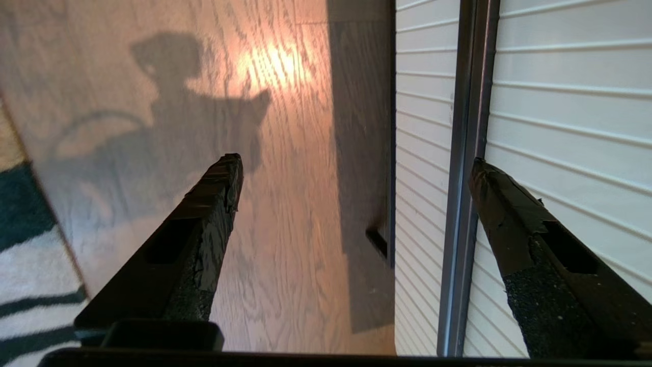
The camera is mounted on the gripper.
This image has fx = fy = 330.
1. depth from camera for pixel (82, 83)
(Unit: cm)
39.7
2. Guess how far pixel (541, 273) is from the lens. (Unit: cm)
8.4
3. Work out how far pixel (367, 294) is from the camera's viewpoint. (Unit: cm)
61.7
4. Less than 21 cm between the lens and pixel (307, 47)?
No
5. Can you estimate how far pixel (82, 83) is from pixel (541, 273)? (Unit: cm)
49.4
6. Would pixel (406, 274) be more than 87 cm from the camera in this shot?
No
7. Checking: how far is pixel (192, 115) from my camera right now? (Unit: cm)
44.0
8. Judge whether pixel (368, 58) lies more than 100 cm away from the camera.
No
